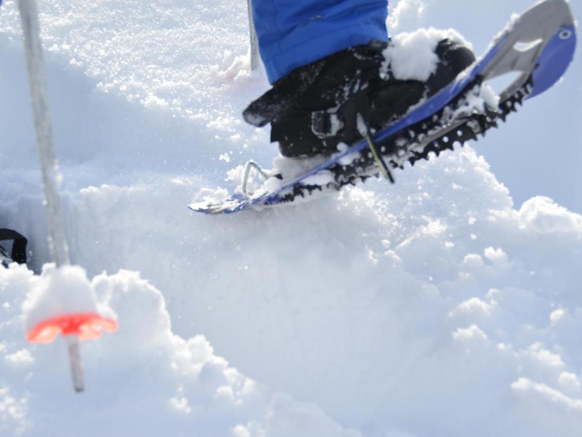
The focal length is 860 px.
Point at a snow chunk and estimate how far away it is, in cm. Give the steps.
Location: (61, 295)
Edges: (23, 305), (91, 288)
Apparent size = √((91 − 23)² + (305 − 288)²) = 70 px
True size ≈ 6.4 cm
Distance = focal length × true size ÷ apparent size = 860 × 6.4 ÷ 70 = 78.6 cm
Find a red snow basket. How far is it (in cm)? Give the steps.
Location: (71, 327)
Edges: (27, 332), (117, 322)
Apparent size = √((117 − 27)² + (332 − 322)²) = 91 px
True size ≈ 8.4 cm
Distance = focal length × true size ÷ apparent size = 860 × 8.4 ÷ 91 = 79.4 cm
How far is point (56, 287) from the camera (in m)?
0.793
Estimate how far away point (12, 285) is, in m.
1.198
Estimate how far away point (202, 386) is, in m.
1.021
